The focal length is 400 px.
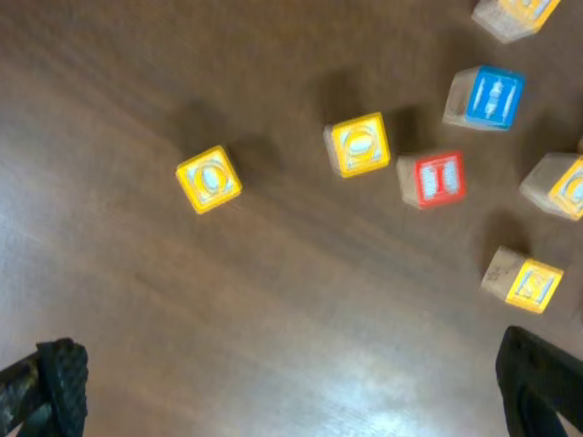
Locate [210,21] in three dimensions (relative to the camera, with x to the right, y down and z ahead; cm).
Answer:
(-5.1, -12.4, 24.6)

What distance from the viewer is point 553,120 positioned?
0.277 metres

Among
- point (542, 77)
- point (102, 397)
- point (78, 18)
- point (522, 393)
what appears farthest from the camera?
point (102, 397)

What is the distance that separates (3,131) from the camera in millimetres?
249

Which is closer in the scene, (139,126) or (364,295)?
(139,126)

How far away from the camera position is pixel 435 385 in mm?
317

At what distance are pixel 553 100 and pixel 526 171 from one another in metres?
0.051

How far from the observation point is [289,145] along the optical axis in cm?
26.6

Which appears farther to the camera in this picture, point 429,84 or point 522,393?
point 429,84

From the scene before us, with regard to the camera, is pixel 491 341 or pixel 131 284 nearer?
pixel 131 284

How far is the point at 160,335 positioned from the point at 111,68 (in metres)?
0.188

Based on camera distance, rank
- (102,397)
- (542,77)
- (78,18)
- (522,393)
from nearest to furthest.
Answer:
(522,393)
(78,18)
(542,77)
(102,397)

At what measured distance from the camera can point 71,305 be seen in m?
0.278

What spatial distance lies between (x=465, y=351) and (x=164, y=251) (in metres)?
0.243

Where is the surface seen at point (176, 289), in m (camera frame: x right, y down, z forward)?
(-0.083, 0.051, 0.282)

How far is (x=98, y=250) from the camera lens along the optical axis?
0.271 metres

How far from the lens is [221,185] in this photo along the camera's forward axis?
23.8 centimetres

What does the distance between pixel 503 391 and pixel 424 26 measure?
0.236m

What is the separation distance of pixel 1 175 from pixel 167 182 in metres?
0.109

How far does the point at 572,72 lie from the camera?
0.271 meters

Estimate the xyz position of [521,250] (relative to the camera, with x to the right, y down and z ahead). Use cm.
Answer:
(17.2, 2.4, 29.8)

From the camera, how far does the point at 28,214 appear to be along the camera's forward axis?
0.261 meters

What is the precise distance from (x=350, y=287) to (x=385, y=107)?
12.9 cm
